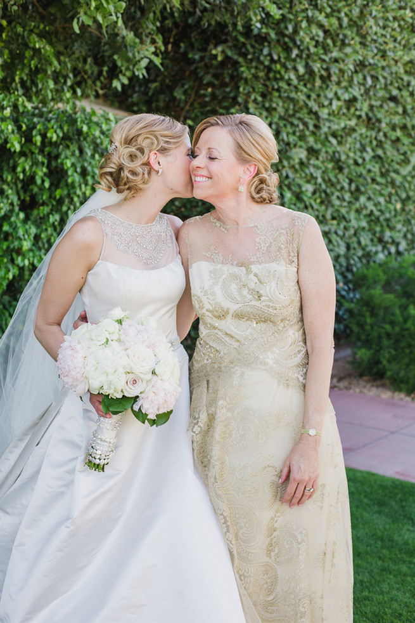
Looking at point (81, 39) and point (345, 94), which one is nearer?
point (81, 39)

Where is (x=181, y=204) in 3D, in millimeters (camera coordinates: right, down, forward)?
(-283, -1165, 6660)

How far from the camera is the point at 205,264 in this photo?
2.53 m

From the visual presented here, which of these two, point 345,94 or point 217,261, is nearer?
point 217,261

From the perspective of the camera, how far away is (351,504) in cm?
434

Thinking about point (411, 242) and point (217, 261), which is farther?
point (411, 242)

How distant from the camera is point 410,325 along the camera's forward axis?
6.99 metres

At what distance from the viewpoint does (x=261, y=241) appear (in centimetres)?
247

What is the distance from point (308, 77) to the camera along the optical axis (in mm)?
7027

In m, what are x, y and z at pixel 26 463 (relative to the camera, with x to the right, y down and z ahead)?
(-0.75, 0.63, 2.53)

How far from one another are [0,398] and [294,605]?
1.76m

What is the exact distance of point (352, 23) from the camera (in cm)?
740

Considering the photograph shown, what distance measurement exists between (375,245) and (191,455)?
22.8 ft

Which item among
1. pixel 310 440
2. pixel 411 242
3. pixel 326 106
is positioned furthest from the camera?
pixel 411 242

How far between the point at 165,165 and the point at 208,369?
0.90 meters

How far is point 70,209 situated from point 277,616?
335 centimetres

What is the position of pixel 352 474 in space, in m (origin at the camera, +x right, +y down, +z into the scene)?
(1.14, 1.28, 4.78)

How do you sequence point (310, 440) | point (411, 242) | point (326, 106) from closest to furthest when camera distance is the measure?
point (310, 440)
point (326, 106)
point (411, 242)

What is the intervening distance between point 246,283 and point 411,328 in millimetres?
5067

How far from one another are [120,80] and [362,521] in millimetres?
4382

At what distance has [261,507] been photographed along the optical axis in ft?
7.71

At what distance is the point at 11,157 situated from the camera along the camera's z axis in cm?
439

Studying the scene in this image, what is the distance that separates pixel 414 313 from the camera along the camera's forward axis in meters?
7.03
